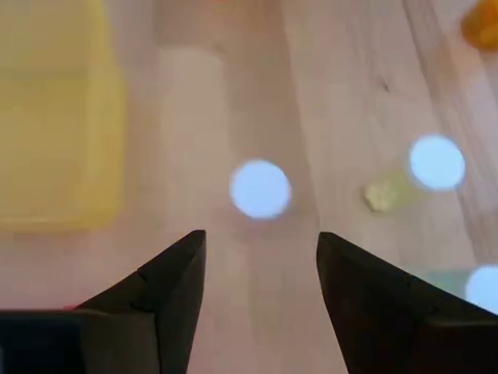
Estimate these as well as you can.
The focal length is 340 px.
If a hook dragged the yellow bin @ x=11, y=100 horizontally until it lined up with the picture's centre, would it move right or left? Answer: Right.
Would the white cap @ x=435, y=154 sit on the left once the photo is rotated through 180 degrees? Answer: Yes.
